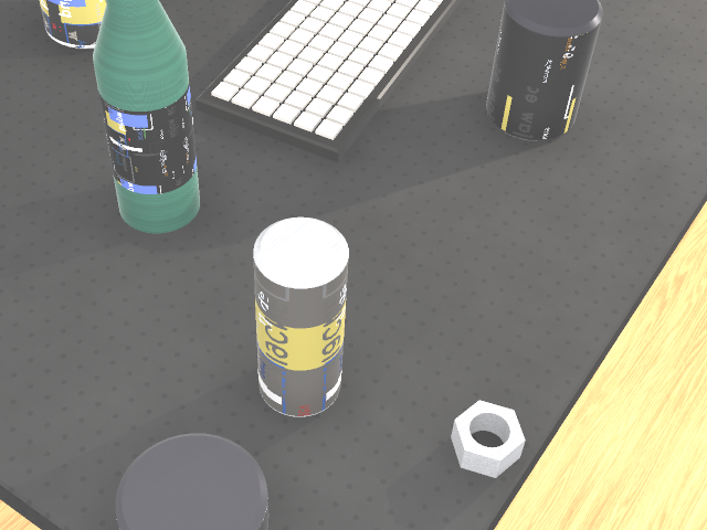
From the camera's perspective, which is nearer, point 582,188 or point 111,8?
point 111,8

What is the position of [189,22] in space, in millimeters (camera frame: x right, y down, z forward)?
(-147, -217, 932)

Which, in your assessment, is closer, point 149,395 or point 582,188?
point 149,395

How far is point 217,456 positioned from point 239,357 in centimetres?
10.3

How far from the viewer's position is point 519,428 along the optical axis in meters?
0.638

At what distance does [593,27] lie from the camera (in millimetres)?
772

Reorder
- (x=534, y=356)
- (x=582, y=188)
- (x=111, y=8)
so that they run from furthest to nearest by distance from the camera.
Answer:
(x=582, y=188)
(x=534, y=356)
(x=111, y=8)

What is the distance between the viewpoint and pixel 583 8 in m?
0.782

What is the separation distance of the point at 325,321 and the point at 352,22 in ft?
1.330

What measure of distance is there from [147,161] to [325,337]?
197mm

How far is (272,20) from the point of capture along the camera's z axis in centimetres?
91.7

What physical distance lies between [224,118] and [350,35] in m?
0.142

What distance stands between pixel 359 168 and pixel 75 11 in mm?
275

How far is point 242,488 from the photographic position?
0.586 m

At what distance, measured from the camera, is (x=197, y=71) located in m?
0.887

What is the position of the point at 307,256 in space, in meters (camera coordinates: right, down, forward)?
(-0.025, -0.005, 0.572)

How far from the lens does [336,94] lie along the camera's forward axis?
848 mm

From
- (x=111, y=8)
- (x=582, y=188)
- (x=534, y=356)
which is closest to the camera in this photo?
(x=111, y=8)

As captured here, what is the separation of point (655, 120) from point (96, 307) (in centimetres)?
47.9

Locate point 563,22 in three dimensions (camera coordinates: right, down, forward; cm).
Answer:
(15.5, -17.8, 76.8)

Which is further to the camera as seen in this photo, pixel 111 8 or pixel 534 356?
pixel 534 356

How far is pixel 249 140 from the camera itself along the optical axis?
831mm

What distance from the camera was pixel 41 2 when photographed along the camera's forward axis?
877 millimetres
